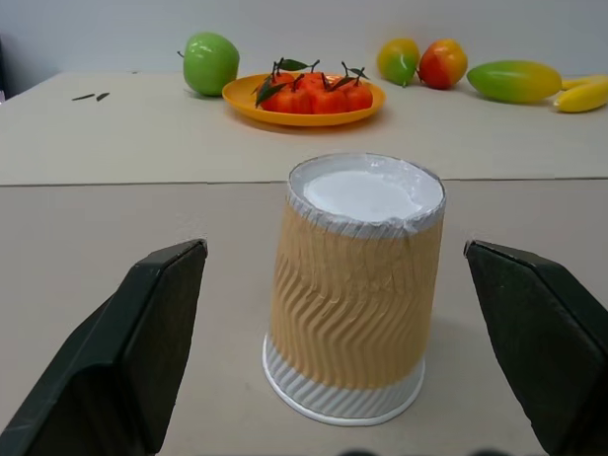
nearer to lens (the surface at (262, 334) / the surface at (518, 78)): The surface at (262, 334).
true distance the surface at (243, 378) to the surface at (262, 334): 24 mm.
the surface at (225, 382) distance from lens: 155 mm.
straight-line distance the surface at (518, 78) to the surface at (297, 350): 526 mm.
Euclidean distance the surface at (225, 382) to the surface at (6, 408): 79 mm.
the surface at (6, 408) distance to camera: 140 mm.
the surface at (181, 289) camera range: 83 mm.
